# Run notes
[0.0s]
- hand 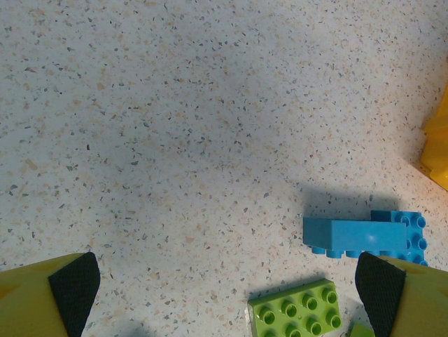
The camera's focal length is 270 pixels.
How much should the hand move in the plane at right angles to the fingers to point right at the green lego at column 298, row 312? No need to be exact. right: 2 inches, down: 4 inches
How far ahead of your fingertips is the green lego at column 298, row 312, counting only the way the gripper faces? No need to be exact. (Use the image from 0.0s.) 2 inches
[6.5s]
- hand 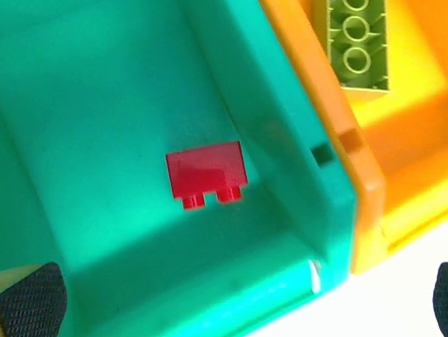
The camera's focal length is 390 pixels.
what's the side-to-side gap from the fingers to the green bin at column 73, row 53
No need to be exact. left: 3 inches
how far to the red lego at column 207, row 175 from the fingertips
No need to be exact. 3 inches
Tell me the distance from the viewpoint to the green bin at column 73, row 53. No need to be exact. 8 inches
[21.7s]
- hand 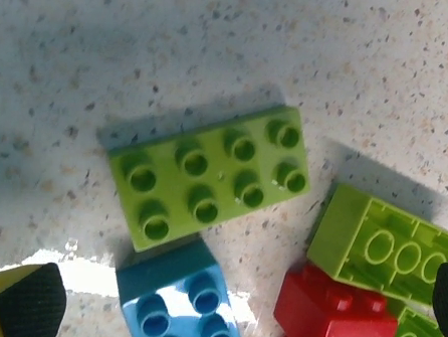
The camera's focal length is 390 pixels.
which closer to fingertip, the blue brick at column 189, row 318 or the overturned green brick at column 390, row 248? the blue brick
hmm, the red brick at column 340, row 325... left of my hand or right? right
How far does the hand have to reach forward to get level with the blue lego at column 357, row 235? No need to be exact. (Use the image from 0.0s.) 3 inches
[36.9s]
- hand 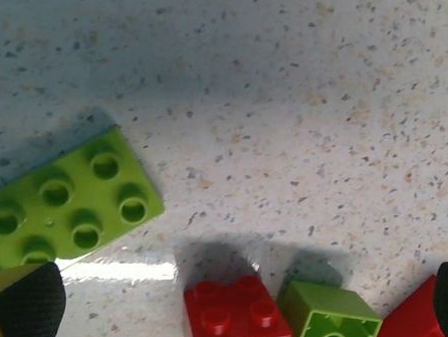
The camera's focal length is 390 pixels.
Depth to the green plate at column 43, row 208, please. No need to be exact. 5 inches
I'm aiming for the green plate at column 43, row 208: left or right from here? left
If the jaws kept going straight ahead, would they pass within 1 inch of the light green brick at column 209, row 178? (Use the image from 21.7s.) yes
